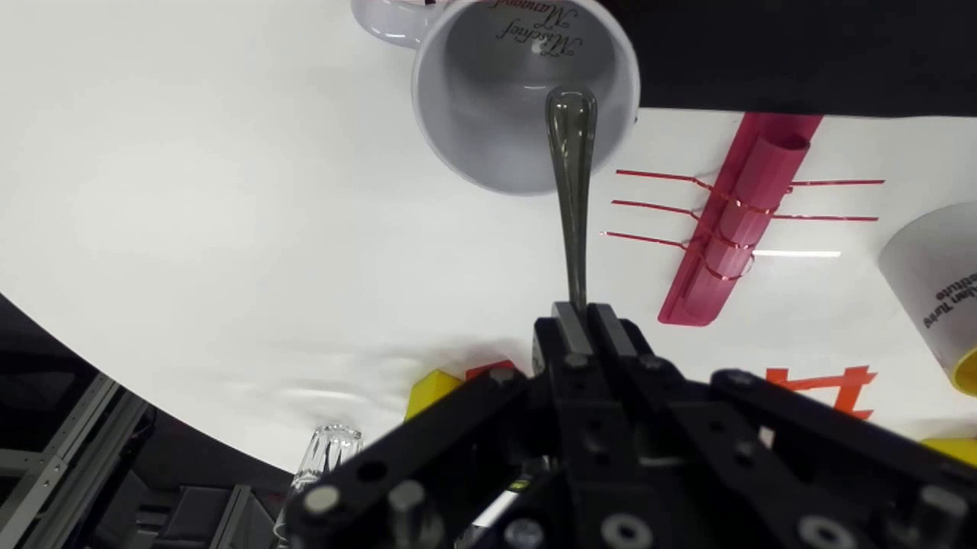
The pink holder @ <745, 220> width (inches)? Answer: Best guess: 1.6 in.
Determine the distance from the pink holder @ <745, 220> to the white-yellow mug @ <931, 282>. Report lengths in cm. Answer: Best guess: 12.2 cm.
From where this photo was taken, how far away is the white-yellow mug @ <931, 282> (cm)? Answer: I'd estimate 32.5 cm.
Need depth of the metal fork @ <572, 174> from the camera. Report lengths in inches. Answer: Maybe 7.1 in.
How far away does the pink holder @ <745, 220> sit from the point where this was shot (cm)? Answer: About 32.6 cm.
